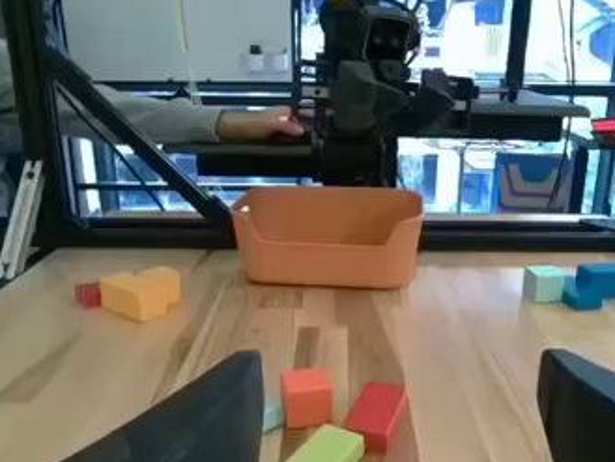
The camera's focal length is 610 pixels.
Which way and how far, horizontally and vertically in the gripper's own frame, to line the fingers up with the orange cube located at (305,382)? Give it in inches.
Left by 1.7 in, down by 6.2 in.
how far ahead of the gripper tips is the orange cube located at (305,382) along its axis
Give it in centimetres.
About 25.9 cm.
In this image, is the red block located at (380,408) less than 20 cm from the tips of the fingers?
No.
